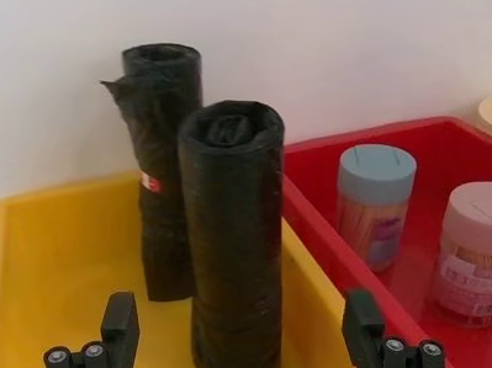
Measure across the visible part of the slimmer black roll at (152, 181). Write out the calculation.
Physical size ≈ 16.8 cm
Opposite edges: (152, 44), (152, 299)
Apparent size = 299 - 44 = 255 px
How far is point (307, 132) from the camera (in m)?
0.379
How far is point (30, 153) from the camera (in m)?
0.326
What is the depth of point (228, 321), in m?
0.231
